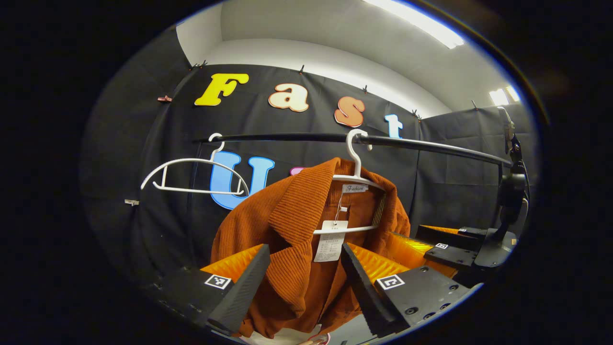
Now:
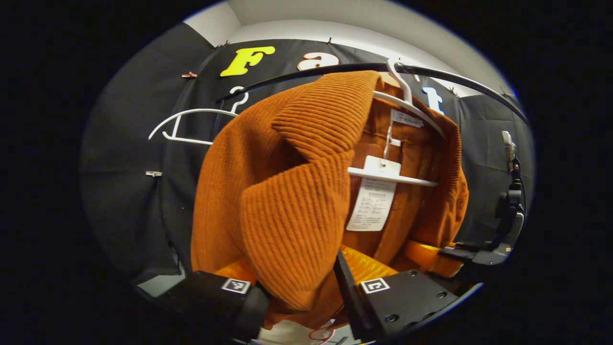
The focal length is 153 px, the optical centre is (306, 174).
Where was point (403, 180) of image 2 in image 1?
[350, 231]
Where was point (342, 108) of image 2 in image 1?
[308, 213]
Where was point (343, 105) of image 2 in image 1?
[308, 211]
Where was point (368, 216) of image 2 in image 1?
[327, 253]
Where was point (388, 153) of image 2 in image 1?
[338, 216]
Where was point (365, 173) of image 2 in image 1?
[322, 232]
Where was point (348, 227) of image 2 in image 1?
[315, 260]
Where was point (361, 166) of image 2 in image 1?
[319, 227]
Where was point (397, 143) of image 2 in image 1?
[345, 209]
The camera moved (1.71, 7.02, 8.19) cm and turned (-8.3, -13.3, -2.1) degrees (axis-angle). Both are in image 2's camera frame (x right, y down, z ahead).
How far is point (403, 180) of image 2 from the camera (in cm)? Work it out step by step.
Match in image 1: (350, 231)
Lens distortion: too large to triangulate
Estimated depth ~ 14.2 cm
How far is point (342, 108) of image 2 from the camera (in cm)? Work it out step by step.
Match in image 1: (308, 213)
Lens distortion: too large to triangulate
Estimated depth ~ 8.1 cm
